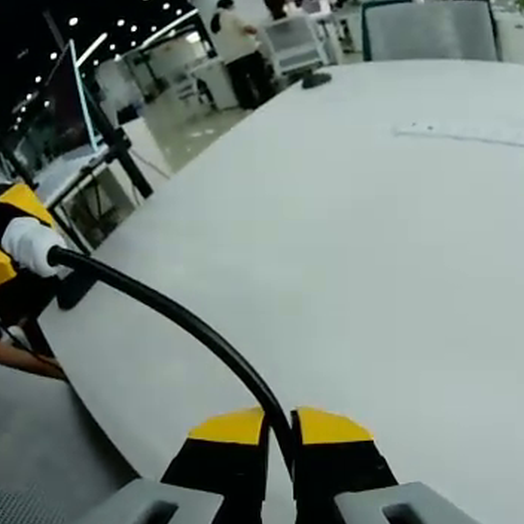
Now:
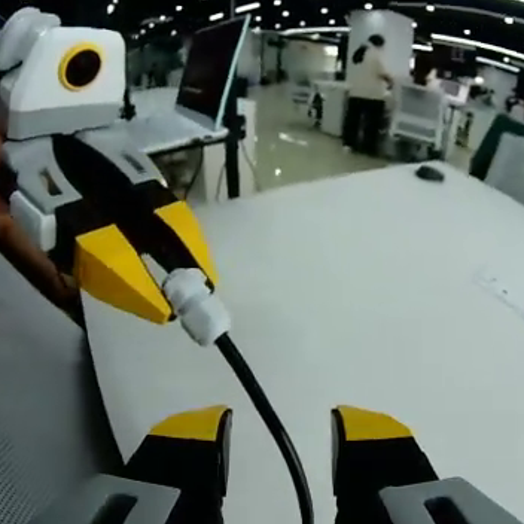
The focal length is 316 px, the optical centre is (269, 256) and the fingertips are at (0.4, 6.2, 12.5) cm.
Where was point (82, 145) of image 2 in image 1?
out of view
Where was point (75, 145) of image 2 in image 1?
out of view
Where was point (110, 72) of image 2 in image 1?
out of view
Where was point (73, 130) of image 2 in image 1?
out of view
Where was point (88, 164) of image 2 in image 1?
out of view
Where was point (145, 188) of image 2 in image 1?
out of view
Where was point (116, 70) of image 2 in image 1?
out of view
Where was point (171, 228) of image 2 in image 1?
[9, 203]
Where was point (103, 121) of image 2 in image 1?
out of view
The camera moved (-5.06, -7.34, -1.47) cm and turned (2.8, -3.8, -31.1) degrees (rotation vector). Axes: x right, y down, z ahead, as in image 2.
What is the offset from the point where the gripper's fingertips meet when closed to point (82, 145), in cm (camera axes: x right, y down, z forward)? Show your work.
Same point in image 1: out of view, so can't triangulate
Depth ~ 14.7 cm
Right of the camera ~ -10.5 cm
Down from the camera ~ -6.3 cm
Offset = (right, down, depth) - fingertips = (-10.5, -6.3, 14.7) - (0.4, 6.2, 12.5) = (-10.9, -12.5, 2.2) cm
If I closed now, would that point be between the fingertips? no
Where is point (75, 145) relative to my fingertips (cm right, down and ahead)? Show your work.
Same point in image 1: out of view, so can't triangulate
Depth ~ 14.7 cm
Right of the camera ~ -11.1 cm
Down from the camera ~ -6.4 cm
Offset = (right, down, depth) - fingertips = (-11.1, -6.4, 14.7) - (0.4, 6.2, 12.5) = (-11.5, -12.6, 2.2) cm
If I closed now, would that point be between the fingertips? no
